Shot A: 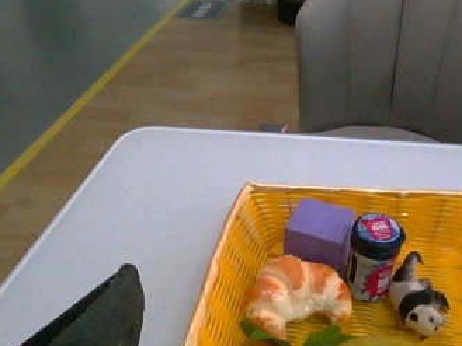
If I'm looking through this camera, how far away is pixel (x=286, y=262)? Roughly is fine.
51 centimeters
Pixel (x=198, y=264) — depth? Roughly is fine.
63 centimeters
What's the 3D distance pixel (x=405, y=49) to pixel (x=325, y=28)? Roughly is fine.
18 centimeters
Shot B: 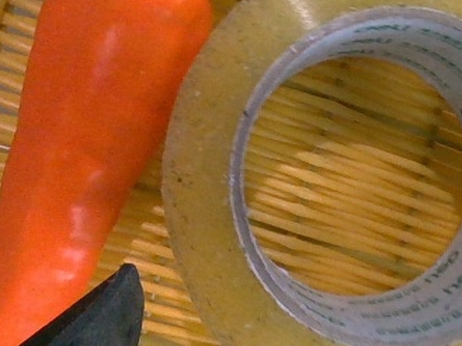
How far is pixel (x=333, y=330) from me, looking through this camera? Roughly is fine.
12 centimeters
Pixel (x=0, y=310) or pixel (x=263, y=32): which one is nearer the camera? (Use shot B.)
pixel (x=263, y=32)
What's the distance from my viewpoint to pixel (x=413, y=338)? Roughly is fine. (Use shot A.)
49 centimeters
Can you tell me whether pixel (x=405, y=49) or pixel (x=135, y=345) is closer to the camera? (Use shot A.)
pixel (x=135, y=345)
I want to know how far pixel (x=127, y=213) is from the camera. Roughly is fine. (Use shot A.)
73 centimeters
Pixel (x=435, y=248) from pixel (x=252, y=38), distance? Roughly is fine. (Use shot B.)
10 centimeters
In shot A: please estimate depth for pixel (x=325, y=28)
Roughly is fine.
118 centimeters
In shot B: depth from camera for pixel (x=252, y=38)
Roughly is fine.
12 centimeters
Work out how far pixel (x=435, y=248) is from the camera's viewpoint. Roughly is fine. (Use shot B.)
18 centimeters
